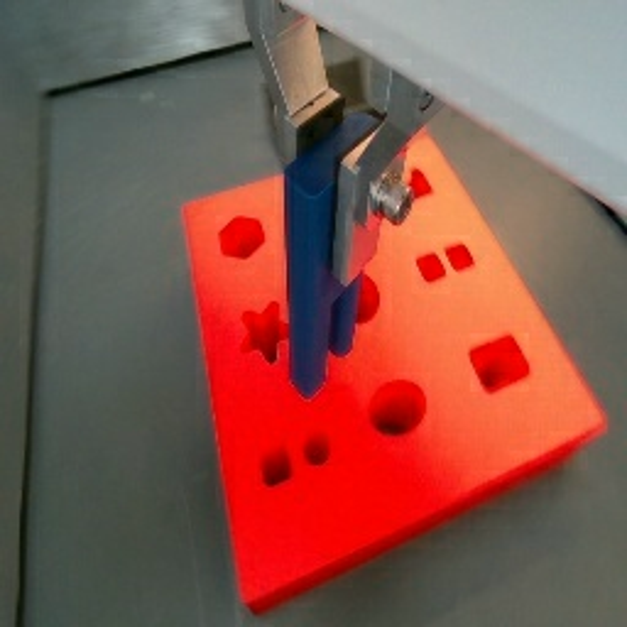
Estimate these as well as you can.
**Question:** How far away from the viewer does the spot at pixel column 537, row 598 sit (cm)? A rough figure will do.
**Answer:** Its depth is about 23 cm.

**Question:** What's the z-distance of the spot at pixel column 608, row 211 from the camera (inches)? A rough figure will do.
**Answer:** It's about 15 in away.

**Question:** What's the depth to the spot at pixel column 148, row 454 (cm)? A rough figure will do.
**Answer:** Around 27 cm.

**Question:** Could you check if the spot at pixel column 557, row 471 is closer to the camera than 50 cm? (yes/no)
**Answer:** Yes.

